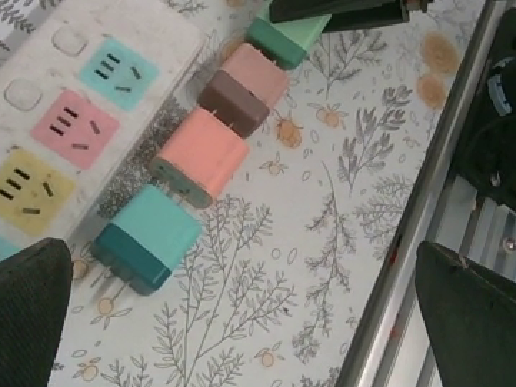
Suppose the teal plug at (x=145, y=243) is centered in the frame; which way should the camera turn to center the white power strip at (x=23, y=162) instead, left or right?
Left
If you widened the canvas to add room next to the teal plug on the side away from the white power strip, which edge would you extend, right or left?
Right
